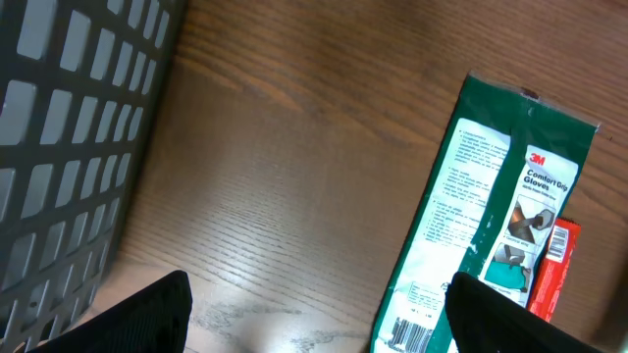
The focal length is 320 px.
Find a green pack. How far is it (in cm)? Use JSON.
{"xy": [506, 168], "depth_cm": 29.0}
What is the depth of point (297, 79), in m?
0.289
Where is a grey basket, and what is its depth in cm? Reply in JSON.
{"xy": [85, 48], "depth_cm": 15.2}
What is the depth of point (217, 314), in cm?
30.7
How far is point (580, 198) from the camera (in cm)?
30.9
